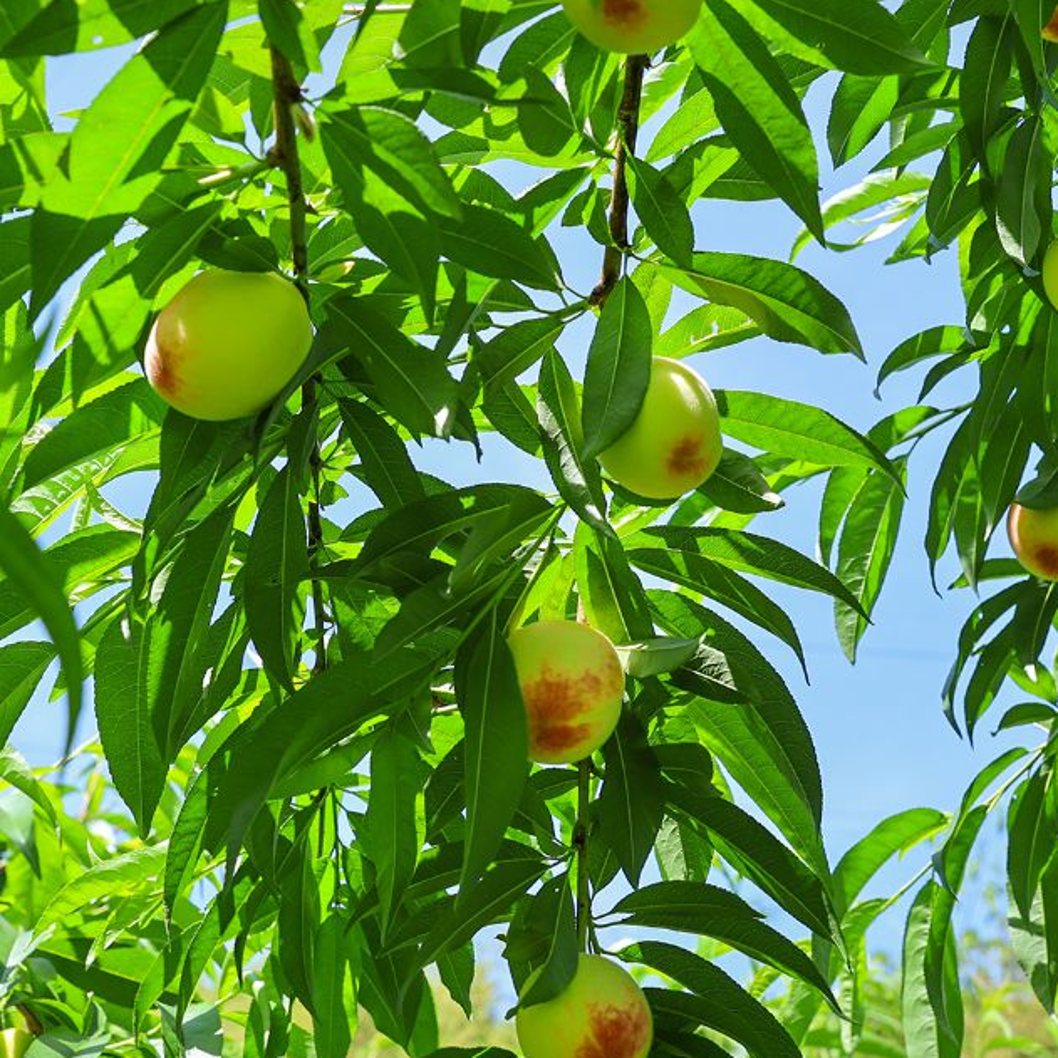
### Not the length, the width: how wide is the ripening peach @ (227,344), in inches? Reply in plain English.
Maybe 2.6 inches.

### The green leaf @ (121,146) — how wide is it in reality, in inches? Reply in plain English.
It's about 1.3 inches across.

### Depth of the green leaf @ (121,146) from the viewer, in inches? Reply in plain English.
Roughly 33.9 inches from the viewpoint.

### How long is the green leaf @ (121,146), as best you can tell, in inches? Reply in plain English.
Approximately 5.0 inches.

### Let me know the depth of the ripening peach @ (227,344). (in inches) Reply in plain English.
The depth is 36.6 inches.

